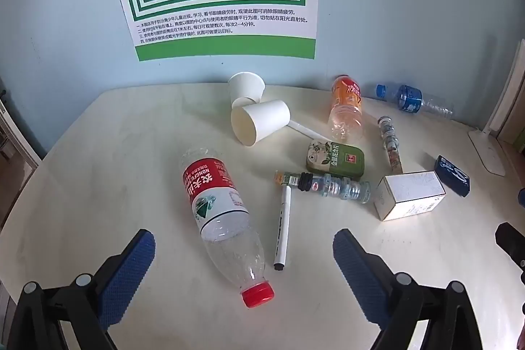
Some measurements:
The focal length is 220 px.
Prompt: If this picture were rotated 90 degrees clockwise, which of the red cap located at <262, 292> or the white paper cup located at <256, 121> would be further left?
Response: The red cap

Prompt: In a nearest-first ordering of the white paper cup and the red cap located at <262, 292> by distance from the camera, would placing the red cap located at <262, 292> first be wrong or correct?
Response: Correct

